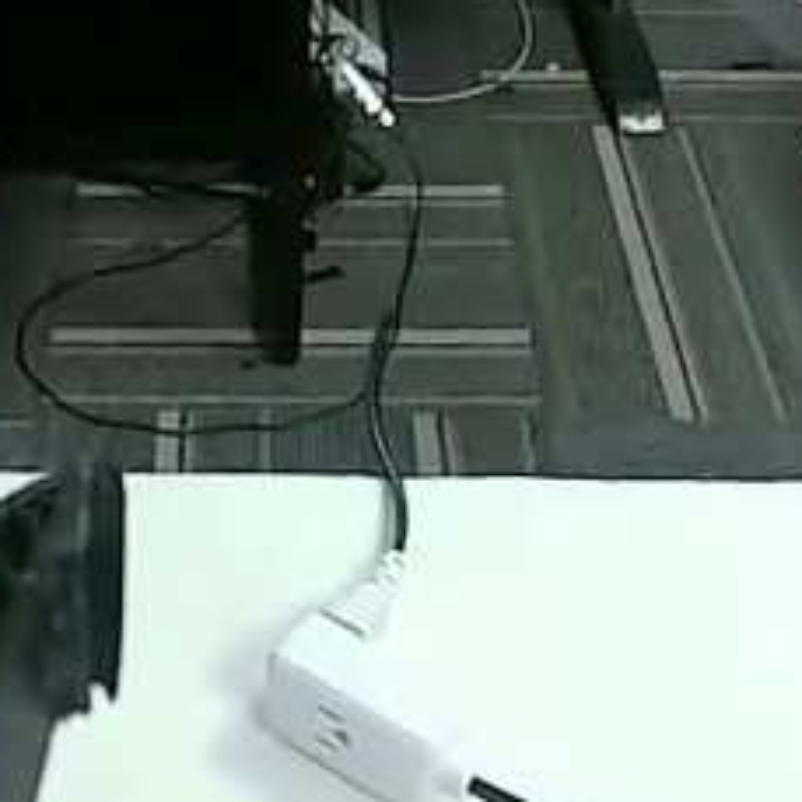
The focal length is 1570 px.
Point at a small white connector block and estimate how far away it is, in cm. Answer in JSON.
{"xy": [330, 702], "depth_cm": 38.4}
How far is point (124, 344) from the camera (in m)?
1.501
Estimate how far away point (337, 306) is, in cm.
152.6
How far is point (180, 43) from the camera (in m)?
1.565
